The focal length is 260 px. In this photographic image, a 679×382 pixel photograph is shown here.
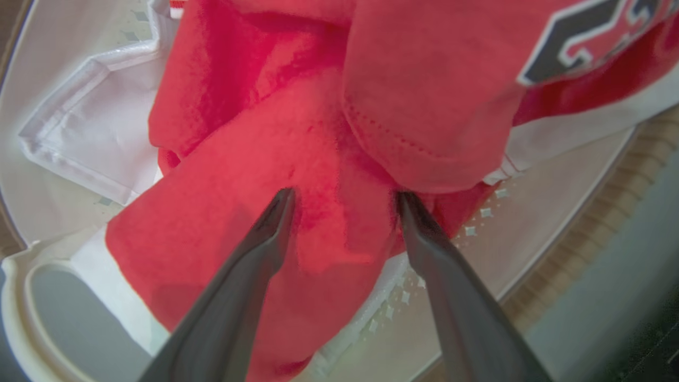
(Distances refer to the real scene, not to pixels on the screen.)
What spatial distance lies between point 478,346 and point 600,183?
87mm

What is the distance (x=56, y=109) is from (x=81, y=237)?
0.216 ft

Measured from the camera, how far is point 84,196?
133 millimetres

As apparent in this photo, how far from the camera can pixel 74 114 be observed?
127 millimetres

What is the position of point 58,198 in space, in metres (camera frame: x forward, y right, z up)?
(0.123, -0.143, -0.009)

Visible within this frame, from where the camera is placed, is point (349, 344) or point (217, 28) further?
point (349, 344)

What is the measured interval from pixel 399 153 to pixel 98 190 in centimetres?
16.5

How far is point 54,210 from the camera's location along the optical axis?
12.0 centimetres

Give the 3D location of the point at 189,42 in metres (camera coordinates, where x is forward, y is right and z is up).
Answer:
(0.098, -0.059, 0.053)

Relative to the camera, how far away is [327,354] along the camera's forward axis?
0.499 feet

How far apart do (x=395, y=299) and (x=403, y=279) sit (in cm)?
1.3

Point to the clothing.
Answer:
(318,133)

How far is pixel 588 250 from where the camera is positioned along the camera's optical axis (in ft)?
0.290

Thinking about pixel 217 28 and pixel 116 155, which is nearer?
pixel 217 28

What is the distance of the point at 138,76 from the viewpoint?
0.145m

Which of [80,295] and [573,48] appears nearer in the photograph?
[573,48]

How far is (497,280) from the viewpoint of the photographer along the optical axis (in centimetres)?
10.7

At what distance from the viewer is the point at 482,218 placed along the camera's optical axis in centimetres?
13.8
